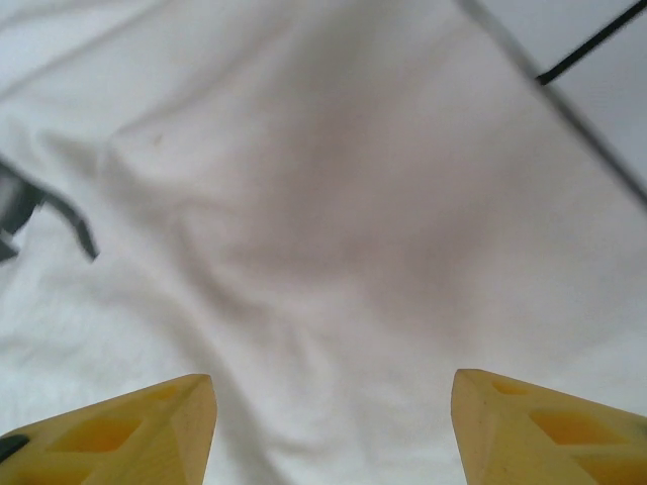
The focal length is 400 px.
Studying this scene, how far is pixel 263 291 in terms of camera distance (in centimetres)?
16.7

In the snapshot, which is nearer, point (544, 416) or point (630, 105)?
point (544, 416)

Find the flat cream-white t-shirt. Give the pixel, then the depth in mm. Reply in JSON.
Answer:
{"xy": [335, 254], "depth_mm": 157}

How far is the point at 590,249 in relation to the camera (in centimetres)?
12.9

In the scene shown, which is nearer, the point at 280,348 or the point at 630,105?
the point at 630,105

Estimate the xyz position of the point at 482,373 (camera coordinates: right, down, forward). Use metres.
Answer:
(0.035, 0.027, 0.086)

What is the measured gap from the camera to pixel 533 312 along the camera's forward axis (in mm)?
134

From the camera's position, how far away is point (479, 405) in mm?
77

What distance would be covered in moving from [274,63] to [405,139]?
0.214 ft

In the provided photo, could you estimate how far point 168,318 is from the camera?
18.3 cm

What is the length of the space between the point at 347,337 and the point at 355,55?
11.0 centimetres

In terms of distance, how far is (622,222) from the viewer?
12.6cm

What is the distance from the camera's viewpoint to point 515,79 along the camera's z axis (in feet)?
0.447

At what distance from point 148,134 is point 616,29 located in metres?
0.187

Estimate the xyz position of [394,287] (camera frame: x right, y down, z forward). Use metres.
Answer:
(0.027, 0.015, 0.149)

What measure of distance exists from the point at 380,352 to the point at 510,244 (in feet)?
0.199

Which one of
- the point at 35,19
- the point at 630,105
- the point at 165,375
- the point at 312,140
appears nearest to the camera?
the point at 630,105

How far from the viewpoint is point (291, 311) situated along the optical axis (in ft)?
0.533
